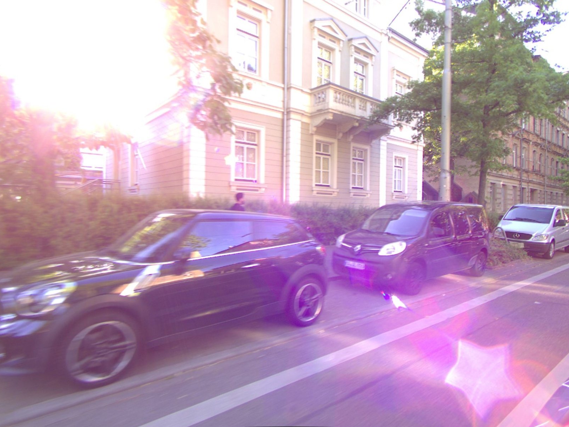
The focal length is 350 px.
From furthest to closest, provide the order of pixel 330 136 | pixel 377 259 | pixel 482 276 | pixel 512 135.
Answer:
1. pixel 512 135
2. pixel 330 136
3. pixel 482 276
4. pixel 377 259

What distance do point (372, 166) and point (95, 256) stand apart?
14.2 meters

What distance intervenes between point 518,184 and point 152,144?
97.2 ft

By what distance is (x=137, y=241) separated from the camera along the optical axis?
153 inches

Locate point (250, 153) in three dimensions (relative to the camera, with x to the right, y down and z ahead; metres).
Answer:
(-1.21, -2.05, 12.61)

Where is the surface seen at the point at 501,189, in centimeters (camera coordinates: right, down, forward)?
(1662, -178, 2676)

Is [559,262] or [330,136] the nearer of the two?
[559,262]

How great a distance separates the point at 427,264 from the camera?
22.7 ft

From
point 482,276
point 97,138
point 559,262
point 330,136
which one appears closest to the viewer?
point 482,276

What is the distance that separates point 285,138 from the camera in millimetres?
13021

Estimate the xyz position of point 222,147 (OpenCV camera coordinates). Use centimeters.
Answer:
(-202, -207, 1155)

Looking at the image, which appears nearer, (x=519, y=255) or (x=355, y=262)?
(x=355, y=262)

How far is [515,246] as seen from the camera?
11.3 m

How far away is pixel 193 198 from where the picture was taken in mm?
9420

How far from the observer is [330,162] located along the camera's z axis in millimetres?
14776

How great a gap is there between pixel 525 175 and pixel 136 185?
102 feet

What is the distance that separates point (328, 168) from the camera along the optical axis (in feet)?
48.7

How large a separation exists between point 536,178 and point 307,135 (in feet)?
92.2

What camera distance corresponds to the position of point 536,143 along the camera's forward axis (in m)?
31.7

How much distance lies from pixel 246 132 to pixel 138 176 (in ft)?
17.8

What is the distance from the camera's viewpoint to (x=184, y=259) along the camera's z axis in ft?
17.5

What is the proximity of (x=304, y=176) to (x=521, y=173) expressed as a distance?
82.2 ft

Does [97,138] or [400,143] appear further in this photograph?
[400,143]
